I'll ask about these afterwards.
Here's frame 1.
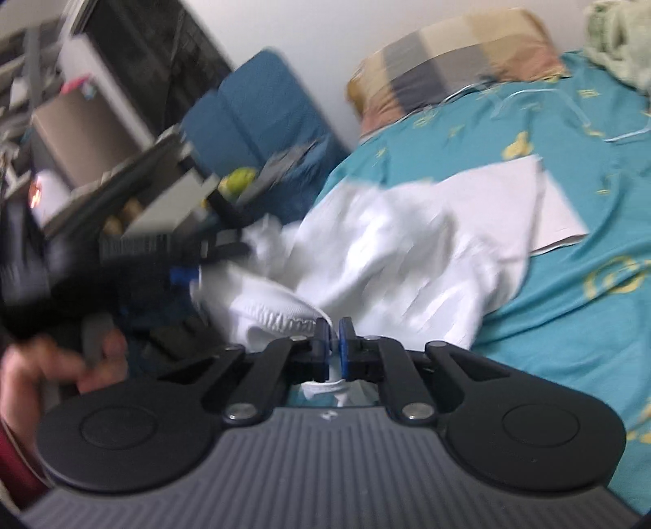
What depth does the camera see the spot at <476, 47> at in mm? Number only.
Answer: 704
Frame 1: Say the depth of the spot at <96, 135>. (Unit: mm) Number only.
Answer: 1489
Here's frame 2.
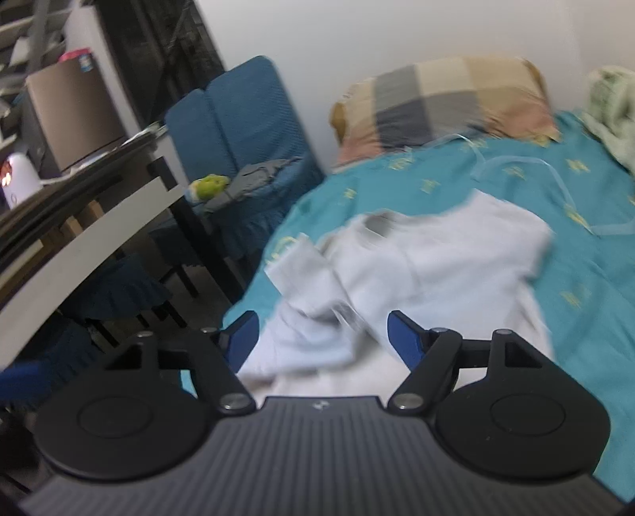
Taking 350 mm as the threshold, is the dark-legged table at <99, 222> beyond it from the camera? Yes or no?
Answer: yes
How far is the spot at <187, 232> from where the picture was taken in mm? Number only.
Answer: 813
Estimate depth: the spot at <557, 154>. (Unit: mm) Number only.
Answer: 496
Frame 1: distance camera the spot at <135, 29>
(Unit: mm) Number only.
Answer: 1231
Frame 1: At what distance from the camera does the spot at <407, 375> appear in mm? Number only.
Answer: 72
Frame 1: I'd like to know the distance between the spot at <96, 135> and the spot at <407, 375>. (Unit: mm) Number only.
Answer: 2310
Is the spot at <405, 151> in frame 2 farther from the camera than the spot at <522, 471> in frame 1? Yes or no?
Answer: yes
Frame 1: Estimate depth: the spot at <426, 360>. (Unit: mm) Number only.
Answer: 85
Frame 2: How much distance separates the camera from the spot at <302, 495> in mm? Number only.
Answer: 33
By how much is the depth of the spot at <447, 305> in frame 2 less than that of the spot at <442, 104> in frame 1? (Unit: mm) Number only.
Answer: 467
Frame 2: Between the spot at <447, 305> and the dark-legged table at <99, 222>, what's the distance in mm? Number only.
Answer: 710
